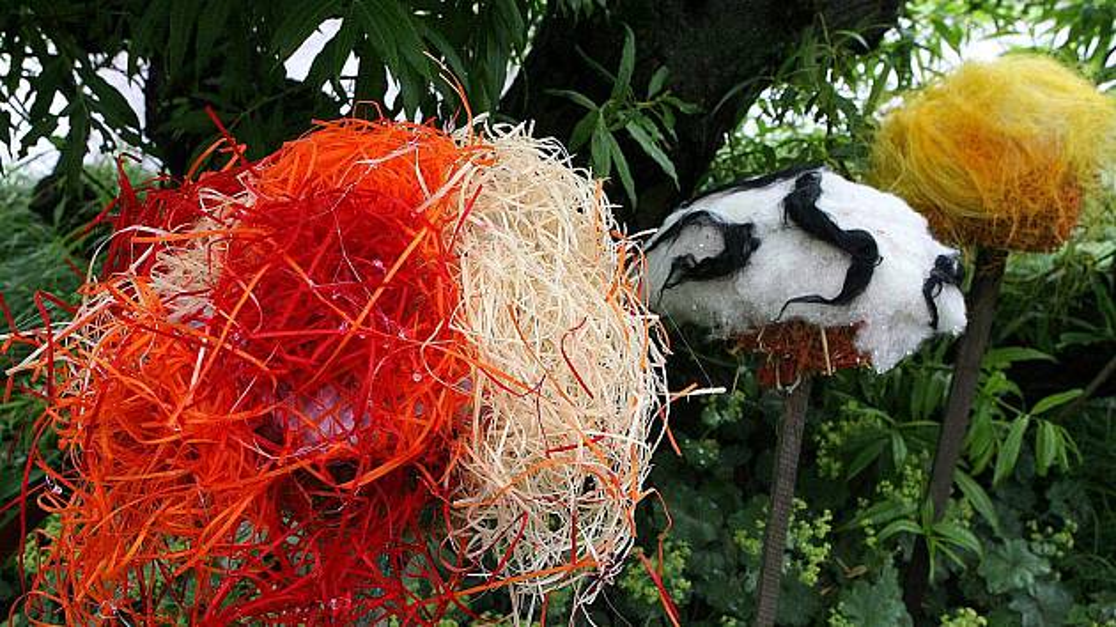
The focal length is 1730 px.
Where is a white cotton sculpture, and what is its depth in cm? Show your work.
Pixel: (808, 263)
Opposite edges: (649, 245), (961, 280)
Apparent span = √((961 − 649)² + (280 − 245)²) = 314 px
Physical span ≈ 25.4 cm
Distance from the camera = focal length × physical span ÷ apparent span = 1730 × 25.4 ÷ 314 = 139.9 cm
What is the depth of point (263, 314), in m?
1.098
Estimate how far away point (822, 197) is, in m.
1.408
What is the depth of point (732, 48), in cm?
185.0
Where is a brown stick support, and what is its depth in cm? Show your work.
Pixel: (957, 408)
Opposite edges: (911, 613), (996, 252)
Apparent span = √((996 − 911)² + (613 − 252)²) = 371 px
Physical span ≈ 39.4 cm
Distance from the camera = focal length × physical span ÷ apparent span = 1730 × 39.4 ÷ 371 = 183.7 cm
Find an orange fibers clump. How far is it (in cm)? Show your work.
Pixel: (803, 351)
Opposite edges: (739, 348), (867, 356)
Apparent span = √((867 − 739)² + (356 − 348)²) = 128 px
Physical span ≈ 10.6 cm
Distance from the camera = focal length × physical span ÷ apparent span = 1730 × 10.6 ÷ 128 = 143.3 cm
